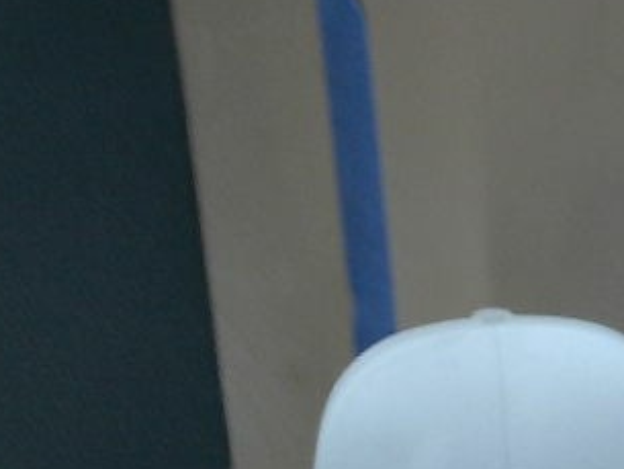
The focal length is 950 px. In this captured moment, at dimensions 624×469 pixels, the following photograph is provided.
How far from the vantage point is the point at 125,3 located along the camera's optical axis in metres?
0.204

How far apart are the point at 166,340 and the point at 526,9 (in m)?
0.106

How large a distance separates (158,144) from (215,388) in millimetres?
55

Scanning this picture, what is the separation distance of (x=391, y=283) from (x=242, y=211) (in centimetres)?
3.6

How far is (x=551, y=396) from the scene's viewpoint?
0.442 ft

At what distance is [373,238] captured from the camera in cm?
20.9

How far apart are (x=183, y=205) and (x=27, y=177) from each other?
0.106 feet

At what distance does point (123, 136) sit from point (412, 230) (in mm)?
65

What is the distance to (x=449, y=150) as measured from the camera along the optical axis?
206 millimetres

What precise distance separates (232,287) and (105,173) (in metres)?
0.036

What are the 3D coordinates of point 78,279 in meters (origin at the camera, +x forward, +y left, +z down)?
(0.213, 0.050, 0.010)

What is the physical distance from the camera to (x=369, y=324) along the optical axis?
0.695ft

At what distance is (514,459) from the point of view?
0.440ft

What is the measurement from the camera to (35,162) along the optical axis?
20.9cm

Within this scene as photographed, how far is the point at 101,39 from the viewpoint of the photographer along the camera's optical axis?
0.205 m

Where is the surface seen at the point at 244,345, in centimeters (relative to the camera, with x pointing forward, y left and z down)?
(21.4, 1.5, 2.4)

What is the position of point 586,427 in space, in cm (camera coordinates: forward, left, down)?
(13.4, -3.9, 2.8)

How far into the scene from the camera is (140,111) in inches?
8.16
